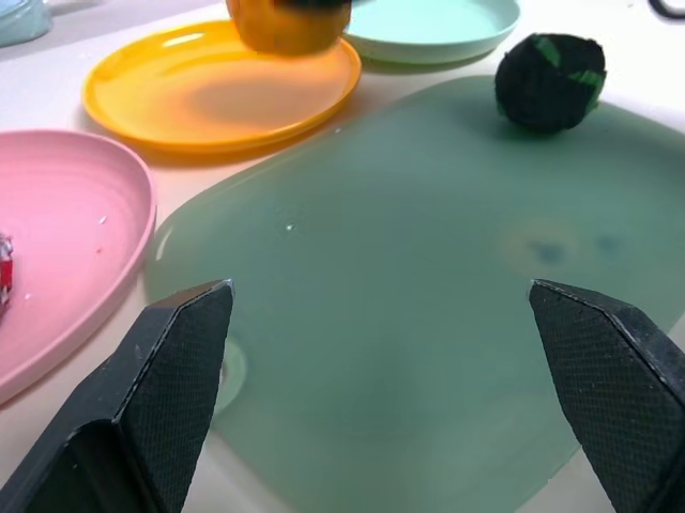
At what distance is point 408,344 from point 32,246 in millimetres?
196

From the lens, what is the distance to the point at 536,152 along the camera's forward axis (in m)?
0.258

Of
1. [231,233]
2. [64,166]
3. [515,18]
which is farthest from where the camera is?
[515,18]

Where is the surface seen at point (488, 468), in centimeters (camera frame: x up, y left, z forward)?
(-6.9, -4.8, 13.7)

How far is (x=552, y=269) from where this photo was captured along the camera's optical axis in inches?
7.68

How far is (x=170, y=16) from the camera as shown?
1.511 feet

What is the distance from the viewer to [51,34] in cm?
43.7

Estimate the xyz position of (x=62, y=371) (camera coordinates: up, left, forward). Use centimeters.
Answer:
(-4.5, 11.2, 16.7)

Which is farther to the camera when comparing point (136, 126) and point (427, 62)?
point (427, 62)

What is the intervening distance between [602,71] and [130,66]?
1.131ft

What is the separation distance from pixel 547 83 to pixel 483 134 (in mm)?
47

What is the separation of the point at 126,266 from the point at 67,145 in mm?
125

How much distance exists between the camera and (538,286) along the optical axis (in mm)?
98

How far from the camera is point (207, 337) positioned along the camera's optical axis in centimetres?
8.5

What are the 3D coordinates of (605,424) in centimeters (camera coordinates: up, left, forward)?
(-2.9, -4.6, 7.2)

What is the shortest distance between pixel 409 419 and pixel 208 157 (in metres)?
0.206

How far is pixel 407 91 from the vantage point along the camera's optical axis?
0.324 meters

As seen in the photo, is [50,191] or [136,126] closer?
[50,191]

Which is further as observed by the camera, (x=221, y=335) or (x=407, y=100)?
(x=407, y=100)

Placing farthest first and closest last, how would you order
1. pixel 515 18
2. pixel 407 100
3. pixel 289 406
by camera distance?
pixel 515 18
pixel 407 100
pixel 289 406

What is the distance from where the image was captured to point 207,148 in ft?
0.854

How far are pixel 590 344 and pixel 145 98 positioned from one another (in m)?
0.346

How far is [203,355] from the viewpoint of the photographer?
0.083m
